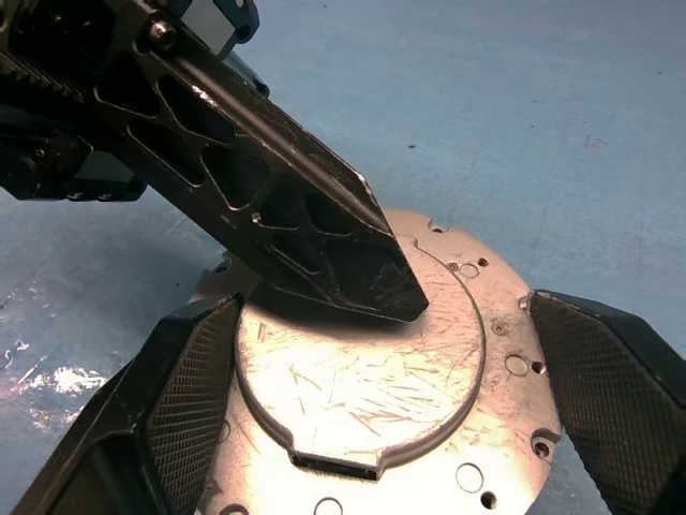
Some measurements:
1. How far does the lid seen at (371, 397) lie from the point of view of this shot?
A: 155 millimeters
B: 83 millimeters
B
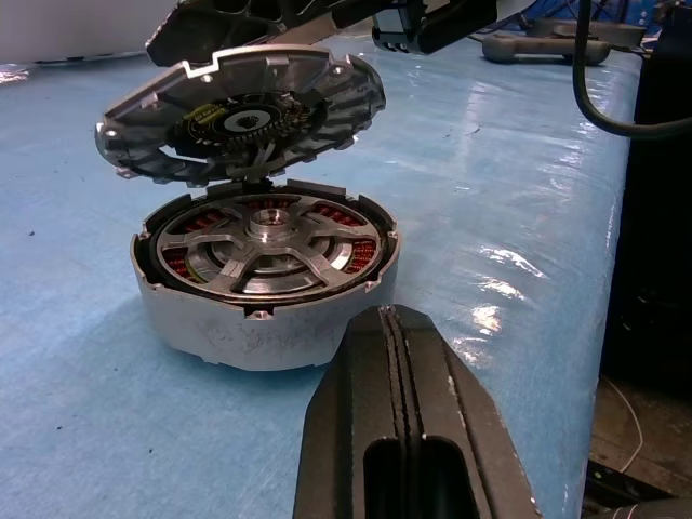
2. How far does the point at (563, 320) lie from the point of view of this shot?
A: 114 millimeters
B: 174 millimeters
B
